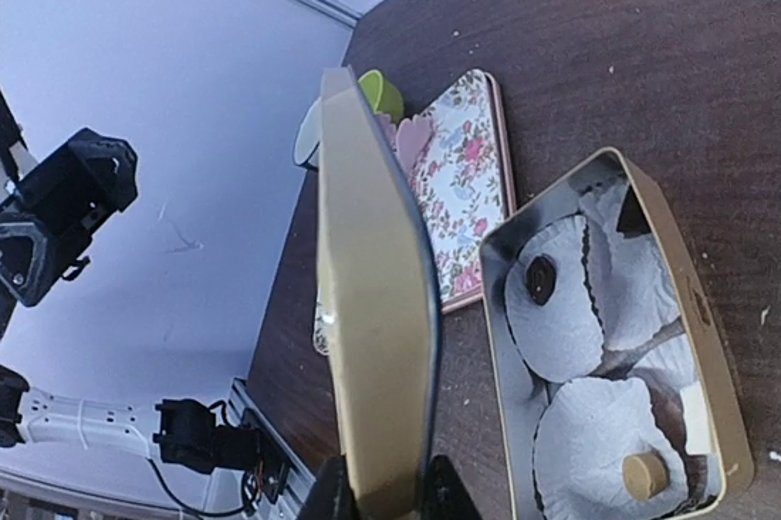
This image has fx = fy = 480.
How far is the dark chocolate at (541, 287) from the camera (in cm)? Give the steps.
Real span ≈ 3.1 cm
Edges: (541, 257), (541, 304)
Span in the image = 304 − 257 = 47 px
Distance = focal length × real span / span in the image = 480 × 3.1 / 47 = 31.7 cm
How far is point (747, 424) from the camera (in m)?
0.168
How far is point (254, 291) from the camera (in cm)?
82.6
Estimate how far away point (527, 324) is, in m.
0.297
